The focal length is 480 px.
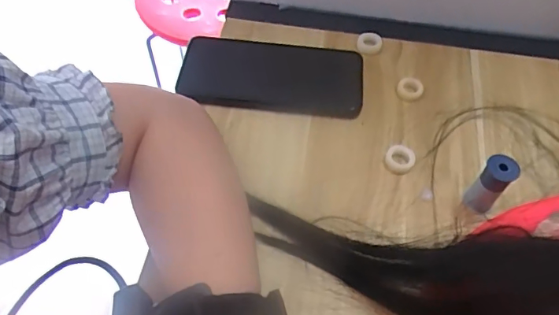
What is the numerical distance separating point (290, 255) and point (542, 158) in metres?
0.224

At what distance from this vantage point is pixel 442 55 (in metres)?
0.458

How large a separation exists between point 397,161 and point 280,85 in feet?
0.508

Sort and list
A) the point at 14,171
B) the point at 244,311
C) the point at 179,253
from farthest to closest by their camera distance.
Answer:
1. the point at 179,253
2. the point at 244,311
3. the point at 14,171

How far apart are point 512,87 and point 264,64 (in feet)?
0.753

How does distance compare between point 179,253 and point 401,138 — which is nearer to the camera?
point 179,253

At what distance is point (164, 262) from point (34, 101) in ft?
0.407

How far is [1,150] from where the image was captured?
226mm

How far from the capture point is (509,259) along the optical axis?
249 millimetres

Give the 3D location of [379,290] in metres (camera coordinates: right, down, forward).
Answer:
(0.064, 0.085, 0.307)

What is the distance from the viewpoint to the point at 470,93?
1.392ft

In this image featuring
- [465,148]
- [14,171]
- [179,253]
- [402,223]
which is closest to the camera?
[14,171]

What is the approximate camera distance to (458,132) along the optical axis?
40.6cm

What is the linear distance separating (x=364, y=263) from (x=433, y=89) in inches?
7.57

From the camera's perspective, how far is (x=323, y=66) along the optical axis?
46.3 centimetres

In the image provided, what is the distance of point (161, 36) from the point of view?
3.159 ft

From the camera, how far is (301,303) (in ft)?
1.059

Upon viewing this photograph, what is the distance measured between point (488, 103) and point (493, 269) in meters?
0.213

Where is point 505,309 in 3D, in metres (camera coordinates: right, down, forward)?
(0.114, 0.077, 0.244)

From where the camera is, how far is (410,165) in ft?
1.263

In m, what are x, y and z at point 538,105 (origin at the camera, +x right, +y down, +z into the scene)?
(0.226, -0.045, 0.420)

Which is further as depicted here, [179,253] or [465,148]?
[465,148]

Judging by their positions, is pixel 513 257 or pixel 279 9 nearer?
pixel 513 257
